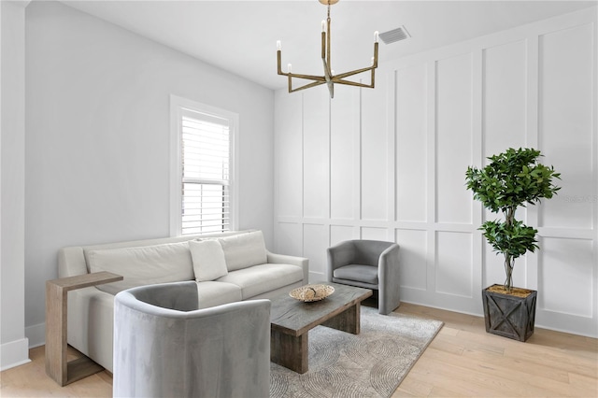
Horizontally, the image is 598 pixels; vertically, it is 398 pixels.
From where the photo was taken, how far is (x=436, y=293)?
3.83 meters

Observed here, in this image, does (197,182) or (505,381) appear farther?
(197,182)

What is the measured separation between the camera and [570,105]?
3.11 meters

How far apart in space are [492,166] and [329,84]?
175cm

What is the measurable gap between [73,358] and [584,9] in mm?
5224

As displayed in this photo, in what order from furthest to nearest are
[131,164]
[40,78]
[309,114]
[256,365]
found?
[309,114] > [131,164] > [40,78] > [256,365]

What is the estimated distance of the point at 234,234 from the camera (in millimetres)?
4285

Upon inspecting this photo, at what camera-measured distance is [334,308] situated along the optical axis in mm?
2611

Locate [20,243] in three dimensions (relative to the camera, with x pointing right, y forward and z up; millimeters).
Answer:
(-2106, 2547, -335)

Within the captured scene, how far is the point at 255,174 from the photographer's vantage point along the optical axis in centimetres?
491

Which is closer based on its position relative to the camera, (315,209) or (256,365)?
(256,365)

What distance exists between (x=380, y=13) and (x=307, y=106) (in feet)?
6.27

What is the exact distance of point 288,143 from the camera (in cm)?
507

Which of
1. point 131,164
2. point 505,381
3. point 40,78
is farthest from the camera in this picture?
point 131,164

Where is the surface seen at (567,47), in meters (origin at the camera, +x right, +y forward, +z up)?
(2.48, 3.11, 1.40)

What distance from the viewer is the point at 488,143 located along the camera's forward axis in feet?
11.5

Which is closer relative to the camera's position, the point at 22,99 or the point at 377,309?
the point at 22,99

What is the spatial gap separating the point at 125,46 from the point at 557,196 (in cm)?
441

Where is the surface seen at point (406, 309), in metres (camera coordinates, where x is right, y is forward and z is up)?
(1.21, 3.77, -1.24)

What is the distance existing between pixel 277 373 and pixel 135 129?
2689mm

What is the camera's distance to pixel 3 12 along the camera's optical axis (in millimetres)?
2473

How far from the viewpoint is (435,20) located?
3.20m

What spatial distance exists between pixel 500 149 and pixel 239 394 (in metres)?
3.31
